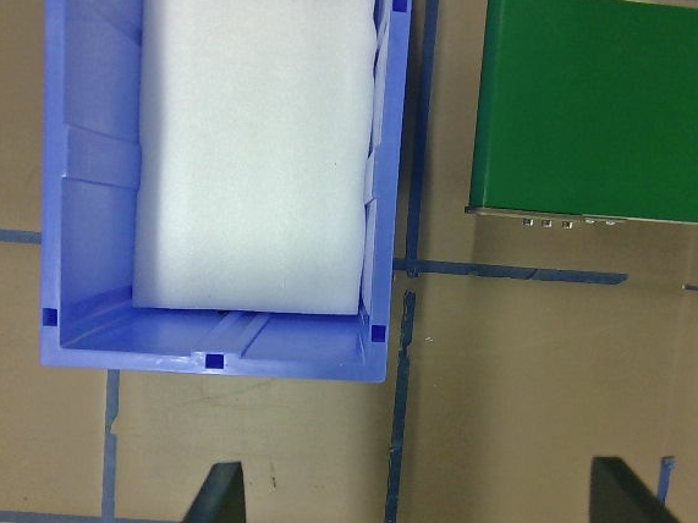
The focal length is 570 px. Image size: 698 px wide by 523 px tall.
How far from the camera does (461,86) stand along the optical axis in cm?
45.5

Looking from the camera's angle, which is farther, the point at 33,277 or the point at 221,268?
the point at 33,277

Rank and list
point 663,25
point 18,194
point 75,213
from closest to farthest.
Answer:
1. point 75,213
2. point 663,25
3. point 18,194

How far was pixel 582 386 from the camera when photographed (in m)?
0.47

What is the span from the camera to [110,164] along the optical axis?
38.1 centimetres

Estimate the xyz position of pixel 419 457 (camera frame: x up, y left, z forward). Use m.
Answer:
(-0.168, -0.061, 0.480)

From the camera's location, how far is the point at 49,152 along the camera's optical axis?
0.33 meters

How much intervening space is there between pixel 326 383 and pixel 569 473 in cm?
22.4

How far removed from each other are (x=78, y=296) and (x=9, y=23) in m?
0.25

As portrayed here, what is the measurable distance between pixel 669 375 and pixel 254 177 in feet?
1.26

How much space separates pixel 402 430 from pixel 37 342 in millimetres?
311

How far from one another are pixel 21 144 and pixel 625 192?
461mm

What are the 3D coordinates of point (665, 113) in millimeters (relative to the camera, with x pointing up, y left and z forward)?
(104, -221, 387)

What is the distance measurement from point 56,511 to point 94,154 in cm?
31.9

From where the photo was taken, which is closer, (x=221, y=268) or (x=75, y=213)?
(x=75, y=213)

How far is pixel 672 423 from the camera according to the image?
47.6 centimetres

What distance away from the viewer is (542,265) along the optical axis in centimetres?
46.6

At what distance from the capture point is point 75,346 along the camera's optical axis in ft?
1.12

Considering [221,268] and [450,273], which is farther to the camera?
[450,273]

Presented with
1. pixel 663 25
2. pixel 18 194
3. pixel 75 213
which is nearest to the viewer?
pixel 75 213

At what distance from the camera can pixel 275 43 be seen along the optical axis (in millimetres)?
422

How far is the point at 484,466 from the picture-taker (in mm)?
480

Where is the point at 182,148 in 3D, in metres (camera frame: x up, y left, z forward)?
(0.084, 0.123, 0.427)
